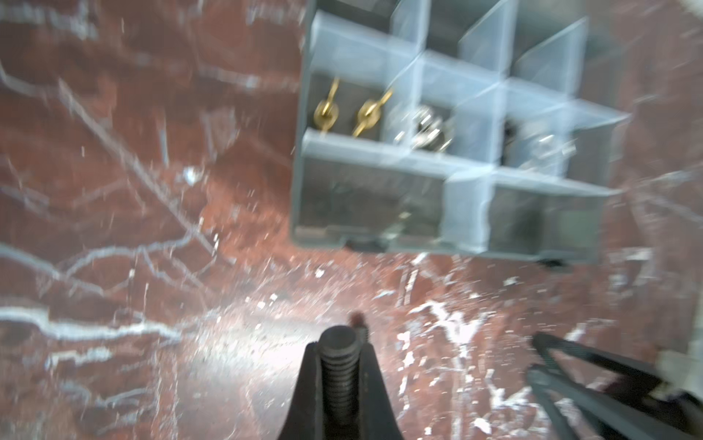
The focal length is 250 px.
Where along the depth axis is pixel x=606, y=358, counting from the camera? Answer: about 195 millimetres
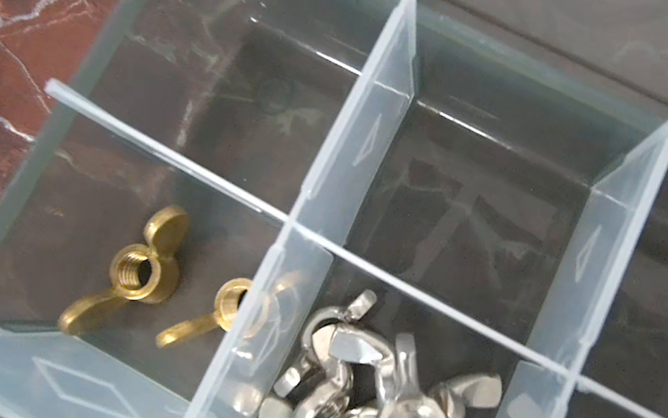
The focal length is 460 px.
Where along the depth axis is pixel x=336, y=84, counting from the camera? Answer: about 180 millimetres
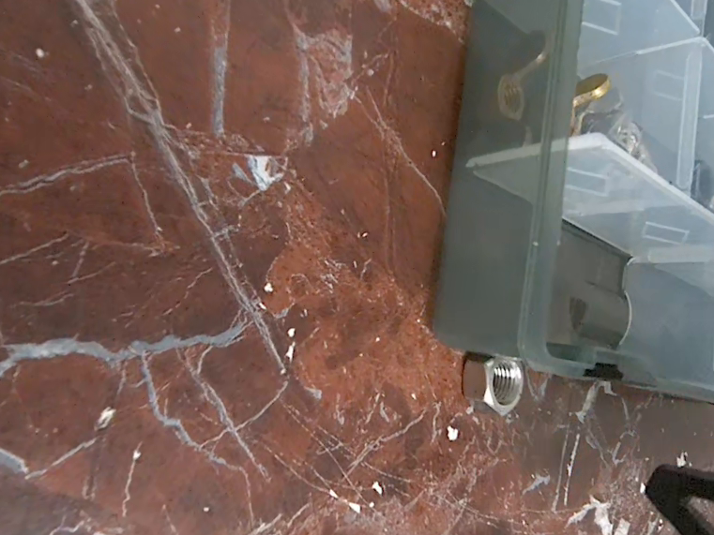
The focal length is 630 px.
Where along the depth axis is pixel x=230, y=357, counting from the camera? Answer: about 181 millimetres
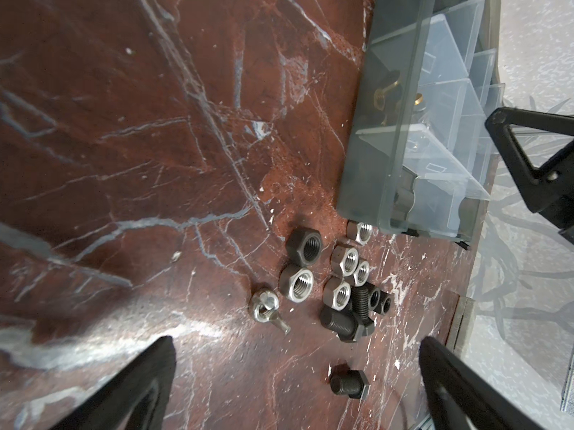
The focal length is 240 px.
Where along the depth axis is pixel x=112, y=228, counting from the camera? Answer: about 105 millimetres
